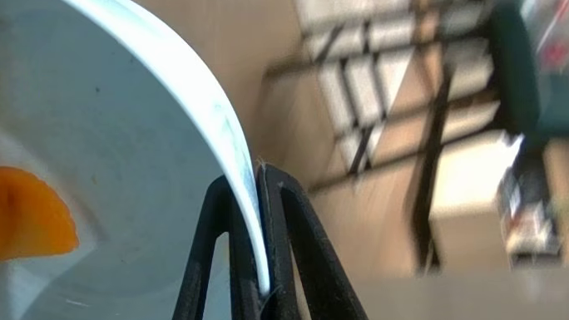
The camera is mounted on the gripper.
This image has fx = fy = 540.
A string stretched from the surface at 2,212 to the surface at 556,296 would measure 80.6 cm.
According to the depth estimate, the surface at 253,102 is 157.1 cm from the camera.
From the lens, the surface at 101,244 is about 15.2 cm away.
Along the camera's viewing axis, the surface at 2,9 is 11.6 cm out.
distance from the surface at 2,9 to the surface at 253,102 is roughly 146.1 cm
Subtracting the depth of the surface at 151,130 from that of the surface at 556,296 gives 64.5 cm.
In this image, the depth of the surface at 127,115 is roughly 13.3 cm.
